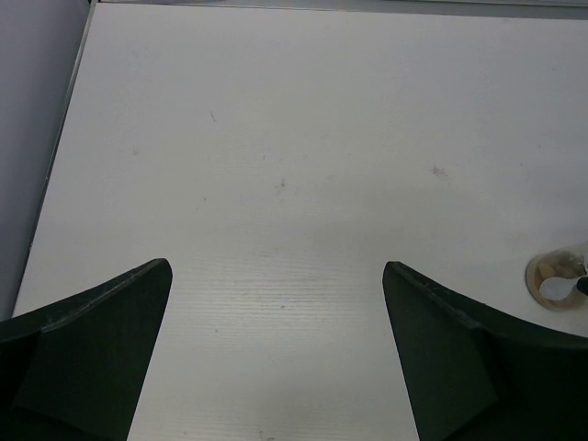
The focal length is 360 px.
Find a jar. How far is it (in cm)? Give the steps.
Location: (562, 266)
Opposite edges: (556, 250), (556, 309)
Span in pixels = 309 − 250 = 59 px
True span ≈ 6.7 cm
Depth = focal length × true span ÷ span in pixels = 360 × 6.7 ÷ 59 = 40.9 cm
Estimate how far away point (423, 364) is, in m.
0.106
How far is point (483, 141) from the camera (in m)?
0.454
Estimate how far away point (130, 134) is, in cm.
45.6
